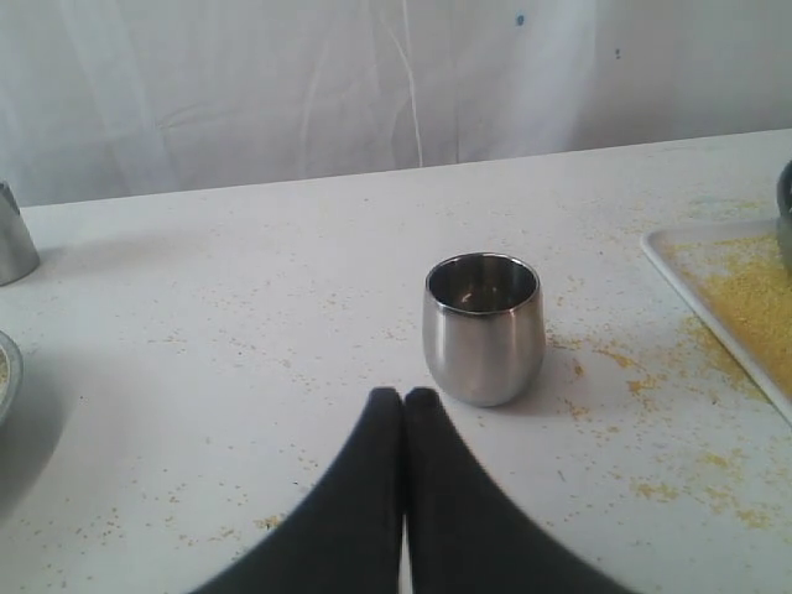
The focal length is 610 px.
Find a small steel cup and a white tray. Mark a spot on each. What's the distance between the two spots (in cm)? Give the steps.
Small steel cup: at (483, 297), depth ~ 39.1 cm
White tray: at (713, 232), depth ~ 53.8 cm
Gap across the image ~ 22.8 cm
Depth gap = 53.8 - 39.1 = 14.7 cm
Total distance = sqrt(gap across the image**2 + depth gap**2) = sqrt(22.8**2 + 14.7**2) = 27.1 cm
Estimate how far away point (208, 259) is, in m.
0.57
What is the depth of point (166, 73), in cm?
73.5
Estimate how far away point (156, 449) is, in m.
0.36
